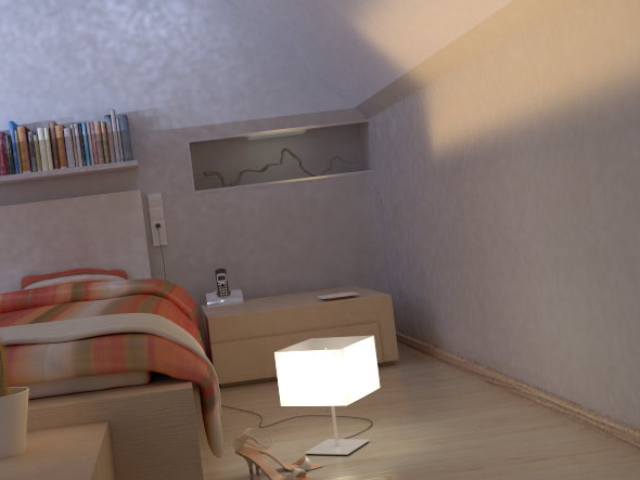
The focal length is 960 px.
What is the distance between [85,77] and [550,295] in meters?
3.05

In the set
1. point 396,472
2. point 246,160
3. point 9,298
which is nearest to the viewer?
point 396,472

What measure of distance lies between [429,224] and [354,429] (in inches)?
57.6

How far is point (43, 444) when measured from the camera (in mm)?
2056

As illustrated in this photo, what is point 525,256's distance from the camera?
3356 millimetres

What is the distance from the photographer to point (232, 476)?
9.25 ft

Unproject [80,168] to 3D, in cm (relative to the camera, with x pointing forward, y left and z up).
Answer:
(497, 126, 38)

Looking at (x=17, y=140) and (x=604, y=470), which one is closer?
(x=604, y=470)

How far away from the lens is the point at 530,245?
3295 mm

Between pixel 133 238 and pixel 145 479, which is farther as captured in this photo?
pixel 133 238

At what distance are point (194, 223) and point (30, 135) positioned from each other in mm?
1003

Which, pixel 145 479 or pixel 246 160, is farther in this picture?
pixel 246 160

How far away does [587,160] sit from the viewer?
2.80 m

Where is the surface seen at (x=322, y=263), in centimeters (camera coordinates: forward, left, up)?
(540, -1, -13)

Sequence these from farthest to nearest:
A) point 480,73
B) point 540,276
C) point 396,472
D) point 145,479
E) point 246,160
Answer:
1. point 246,160
2. point 480,73
3. point 540,276
4. point 396,472
5. point 145,479

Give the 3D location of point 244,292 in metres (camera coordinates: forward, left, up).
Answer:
(5.33, 0.42, -0.29)

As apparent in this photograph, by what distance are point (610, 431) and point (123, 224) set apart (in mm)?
3042

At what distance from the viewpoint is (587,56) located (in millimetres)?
2719

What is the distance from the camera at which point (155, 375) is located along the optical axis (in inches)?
100

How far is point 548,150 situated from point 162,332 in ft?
4.46

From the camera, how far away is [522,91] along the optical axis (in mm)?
3204

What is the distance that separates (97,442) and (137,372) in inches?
15.3

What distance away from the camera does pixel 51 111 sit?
16.9ft
